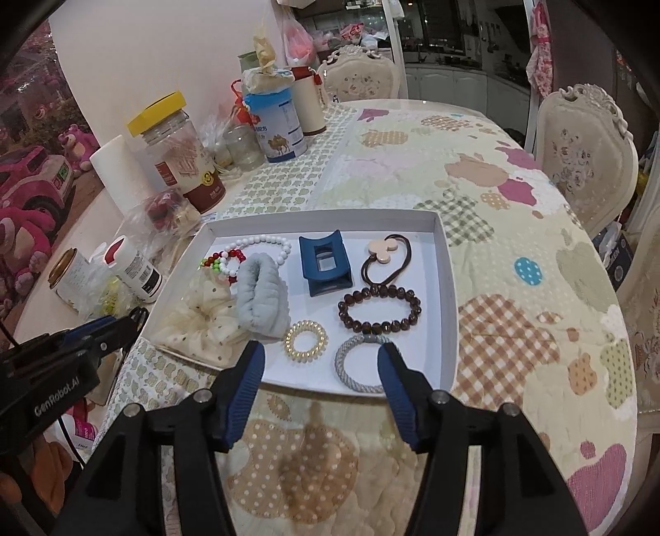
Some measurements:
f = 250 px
Operator: Estimate the distance between the camera and the spot at pixel (144, 128). In mm, please. Just the number.
Robot: 298
Operator: Check whether the distance from the camera to the spot at pixel (244, 114) exceeds 250 millimeters. Reply YES or NO.
Robot: YES.
Operator: What's the depth to the spot at pixel (138, 127) (mm)? Just the number.
Robot: 297
Operator: Which one's nearer, the spot at pixel (156, 386) or the spot at pixel (344, 462)?
Robot: spot at pixel (344, 462)
Operator: How far does the spot at pixel (109, 224) lie from the point of view of this shot (mm)? Just the number.
Robot: 370
Operator: What's the camera depth reading for the spot at pixel (367, 78) (mm)? Just the number.
Robot: 1046
